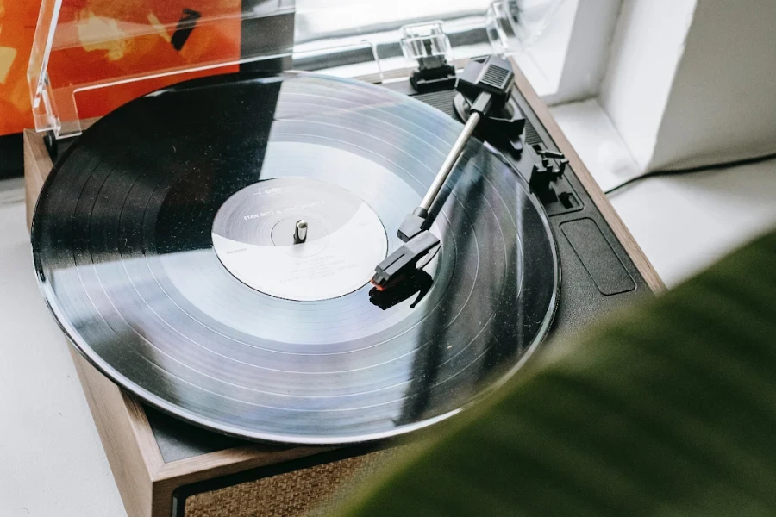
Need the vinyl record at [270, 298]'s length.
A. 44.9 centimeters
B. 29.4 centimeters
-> B. 29.4 centimeters
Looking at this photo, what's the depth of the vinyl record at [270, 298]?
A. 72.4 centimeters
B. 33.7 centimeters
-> A. 72.4 centimeters
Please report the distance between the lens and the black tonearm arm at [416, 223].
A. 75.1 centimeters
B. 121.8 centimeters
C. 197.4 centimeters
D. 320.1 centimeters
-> A. 75.1 centimeters
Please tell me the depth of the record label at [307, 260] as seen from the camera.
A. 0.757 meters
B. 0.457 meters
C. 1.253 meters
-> A. 0.757 meters
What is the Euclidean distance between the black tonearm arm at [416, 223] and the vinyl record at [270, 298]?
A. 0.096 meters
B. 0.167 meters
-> A. 0.096 meters
